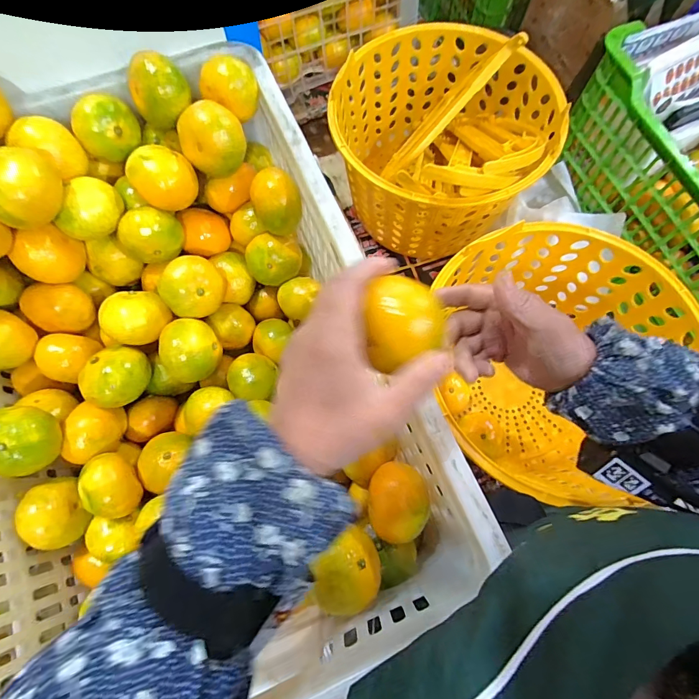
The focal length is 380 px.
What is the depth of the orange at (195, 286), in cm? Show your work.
Opposite edges: (156, 286), (225, 286)
Physical size ≈ 7.7 cm
Apparent size = 225 − 156 = 69 px
Depth = focal length × physical size ÷ apparent size = 380 × 7.7 ÷ 69 = 42.4 cm
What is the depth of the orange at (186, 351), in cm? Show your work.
Opposite edges: (190, 318), (190, 384)
Physical size ≈ 7.1 cm
Apparent size = 384 − 318 = 66 px
Depth = focal length × physical size ÷ apparent size = 380 × 7.1 ÷ 66 = 40.9 cm
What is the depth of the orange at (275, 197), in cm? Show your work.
Opposite edges: (275, 166), (275, 235)
Physical size ≈ 7.6 cm
Apparent size = 235 − 166 = 69 px
Depth = focal length × physical size ÷ apparent size = 380 × 7.6 ÷ 69 = 41.9 cm
